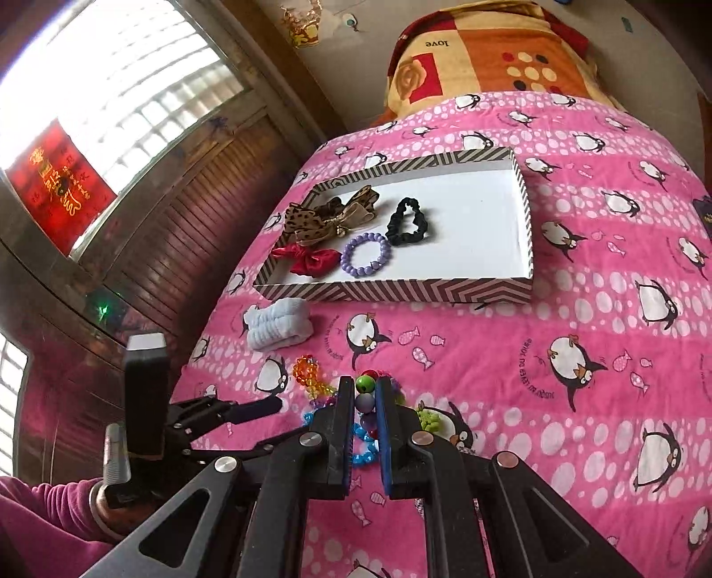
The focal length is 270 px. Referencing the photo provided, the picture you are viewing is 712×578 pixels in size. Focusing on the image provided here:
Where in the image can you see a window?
[111,89]

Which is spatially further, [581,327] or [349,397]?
[581,327]

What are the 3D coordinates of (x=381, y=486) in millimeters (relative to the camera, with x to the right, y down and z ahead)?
(18, 132, 182)

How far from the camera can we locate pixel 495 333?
0.206m

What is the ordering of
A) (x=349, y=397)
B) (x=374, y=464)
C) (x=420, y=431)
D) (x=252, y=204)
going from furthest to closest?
1. (x=252, y=204)
2. (x=374, y=464)
3. (x=349, y=397)
4. (x=420, y=431)

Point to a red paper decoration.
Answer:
(54,182)

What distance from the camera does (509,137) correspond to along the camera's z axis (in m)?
0.317

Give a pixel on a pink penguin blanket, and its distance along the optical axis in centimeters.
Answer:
(579, 311), 17.6 centimeters

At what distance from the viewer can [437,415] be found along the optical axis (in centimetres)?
19.4

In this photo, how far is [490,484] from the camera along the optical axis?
60 millimetres

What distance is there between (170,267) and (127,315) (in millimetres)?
139

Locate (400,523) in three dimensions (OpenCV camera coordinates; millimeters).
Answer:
(31, 153, 157)

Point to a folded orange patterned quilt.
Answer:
[490, 54]

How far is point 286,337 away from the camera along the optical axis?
28.5cm

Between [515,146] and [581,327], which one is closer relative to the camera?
[581,327]

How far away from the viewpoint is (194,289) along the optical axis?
20.94 inches

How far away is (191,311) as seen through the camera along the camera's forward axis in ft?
1.728

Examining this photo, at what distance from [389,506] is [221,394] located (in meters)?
0.258

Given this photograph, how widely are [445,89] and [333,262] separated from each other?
18.38 inches

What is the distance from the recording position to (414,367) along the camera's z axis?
0.226m

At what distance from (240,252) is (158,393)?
585 millimetres
